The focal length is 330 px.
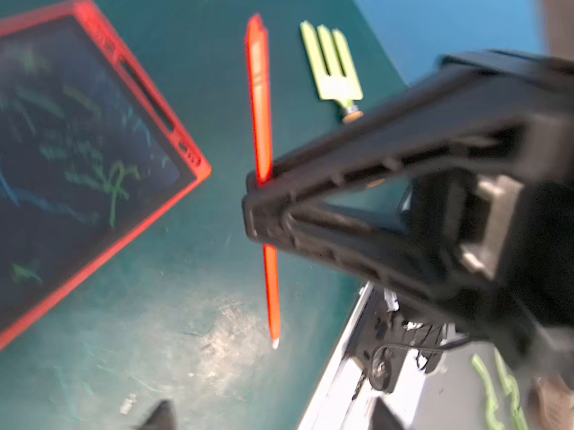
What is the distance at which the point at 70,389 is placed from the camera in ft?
0.608

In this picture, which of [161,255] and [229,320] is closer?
[161,255]

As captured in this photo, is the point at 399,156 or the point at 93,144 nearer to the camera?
the point at 399,156

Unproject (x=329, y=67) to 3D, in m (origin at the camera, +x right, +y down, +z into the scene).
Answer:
(0.048, -0.157, 0.383)

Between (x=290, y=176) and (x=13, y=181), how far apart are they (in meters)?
0.181

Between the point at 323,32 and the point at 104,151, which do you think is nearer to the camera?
the point at 104,151

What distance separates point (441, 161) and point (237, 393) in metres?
0.224

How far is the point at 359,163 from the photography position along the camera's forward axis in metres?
0.095

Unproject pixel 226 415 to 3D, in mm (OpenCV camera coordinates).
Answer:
(-44, 137, 238)

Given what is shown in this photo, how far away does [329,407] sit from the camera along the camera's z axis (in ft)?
0.969

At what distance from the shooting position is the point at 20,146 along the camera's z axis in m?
0.191

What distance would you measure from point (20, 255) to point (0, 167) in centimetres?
4.9

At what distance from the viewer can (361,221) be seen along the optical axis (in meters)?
0.113

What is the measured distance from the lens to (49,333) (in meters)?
0.184

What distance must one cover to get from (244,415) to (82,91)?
24.5 centimetres

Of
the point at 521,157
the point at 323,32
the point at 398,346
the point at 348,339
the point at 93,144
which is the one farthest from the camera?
the point at 323,32

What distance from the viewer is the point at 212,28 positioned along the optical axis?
29.7 cm

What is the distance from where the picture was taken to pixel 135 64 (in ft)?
0.808

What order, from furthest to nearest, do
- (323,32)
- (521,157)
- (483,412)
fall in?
(483,412)
(323,32)
(521,157)

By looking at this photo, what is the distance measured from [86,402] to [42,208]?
11.1 centimetres

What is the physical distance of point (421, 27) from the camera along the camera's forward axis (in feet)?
1.490

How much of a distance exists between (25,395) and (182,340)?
0.090 m

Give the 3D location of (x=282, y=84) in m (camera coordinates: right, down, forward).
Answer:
(-0.006, -0.123, 0.337)
